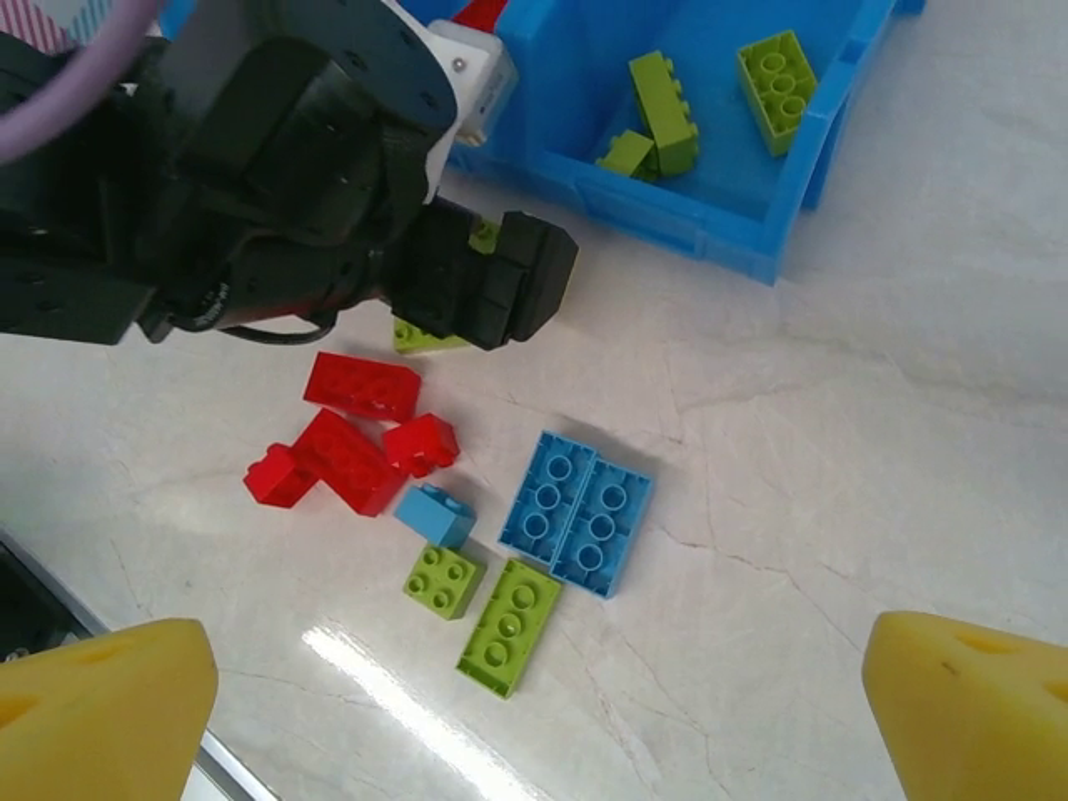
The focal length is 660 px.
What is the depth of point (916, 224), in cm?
34.6
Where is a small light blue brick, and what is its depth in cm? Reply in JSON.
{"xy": [428, 509], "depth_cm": 34.4}
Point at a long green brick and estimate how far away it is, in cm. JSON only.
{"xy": [664, 112], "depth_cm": 36.6}
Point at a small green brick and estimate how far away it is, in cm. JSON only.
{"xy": [509, 626], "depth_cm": 34.0}
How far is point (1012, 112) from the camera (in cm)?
34.8
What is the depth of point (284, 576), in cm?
39.1
